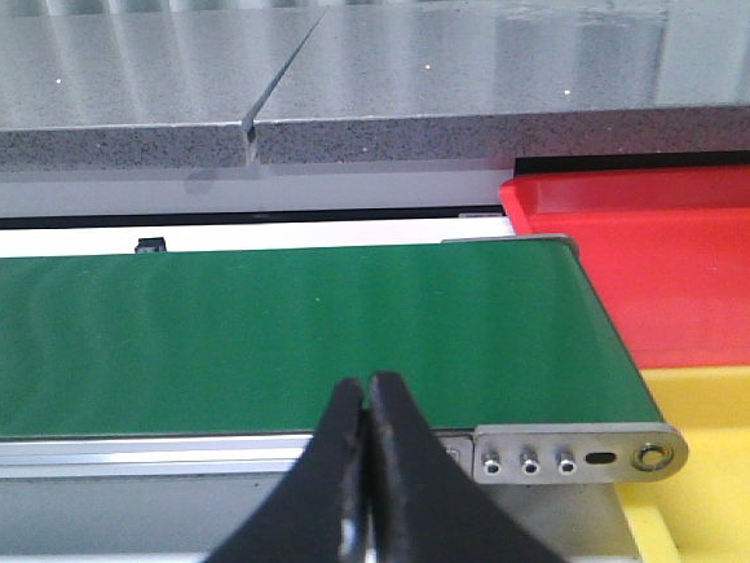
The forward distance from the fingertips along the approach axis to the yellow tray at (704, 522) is 13 centimetres.
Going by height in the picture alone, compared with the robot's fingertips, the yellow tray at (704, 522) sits lower.
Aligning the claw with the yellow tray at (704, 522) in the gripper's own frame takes 15 centimetres right and 14 centimetres down.
